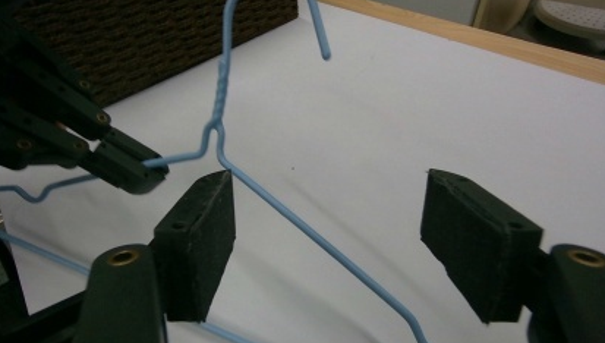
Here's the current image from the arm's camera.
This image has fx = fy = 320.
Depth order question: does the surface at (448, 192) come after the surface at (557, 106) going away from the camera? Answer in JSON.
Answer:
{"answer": false}
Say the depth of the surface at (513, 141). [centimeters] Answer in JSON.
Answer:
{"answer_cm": 27.5}
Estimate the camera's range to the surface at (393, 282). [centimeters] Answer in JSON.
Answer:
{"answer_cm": 20.2}
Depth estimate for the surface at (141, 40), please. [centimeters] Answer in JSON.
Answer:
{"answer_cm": 35.7}
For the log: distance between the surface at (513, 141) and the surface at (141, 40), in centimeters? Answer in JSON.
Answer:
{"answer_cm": 39.4}
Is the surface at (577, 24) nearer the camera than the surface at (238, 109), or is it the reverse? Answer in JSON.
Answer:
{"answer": "surface at (238, 109)"}
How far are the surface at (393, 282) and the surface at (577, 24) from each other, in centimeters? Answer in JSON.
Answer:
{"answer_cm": 172.2}
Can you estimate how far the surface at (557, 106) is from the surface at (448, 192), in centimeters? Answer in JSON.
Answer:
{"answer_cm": 30.1}
